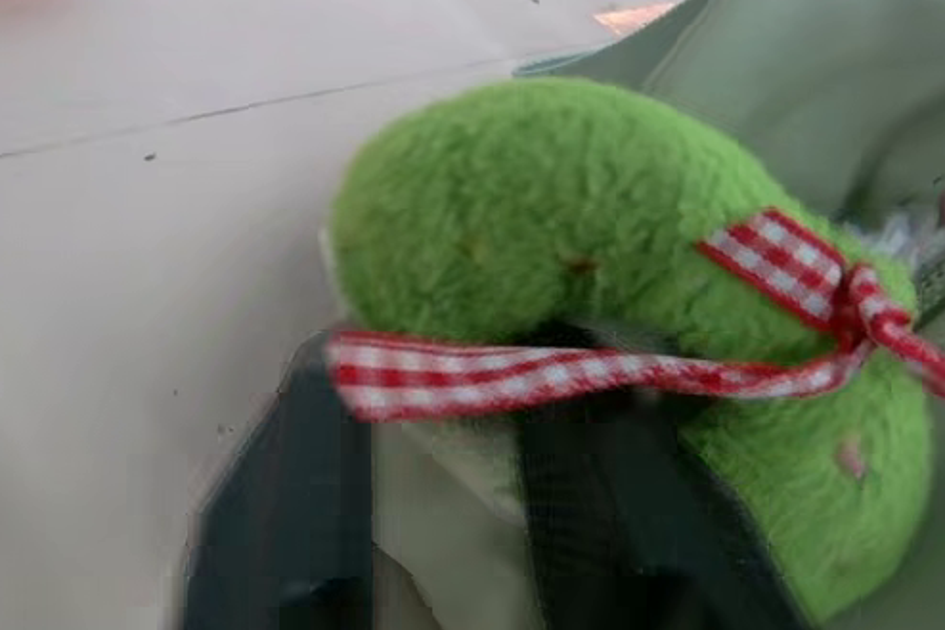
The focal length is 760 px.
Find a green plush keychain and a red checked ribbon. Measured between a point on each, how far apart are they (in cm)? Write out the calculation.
Green plush keychain: pixel (517, 205), depth ≈ 7.9 cm
Red checked ribbon: pixel (395, 378), depth ≈ 7.0 cm
Gap in the image plane ≈ 2.2 cm
Depth gap = 7.9 - 7.0 = 0.9 cm
Total distance = √(gap in the image plane² + depth gap²) = √(2.2² + 0.9²) = 2.4 cm
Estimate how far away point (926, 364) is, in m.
0.078
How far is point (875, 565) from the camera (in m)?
0.087
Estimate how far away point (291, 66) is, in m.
0.298
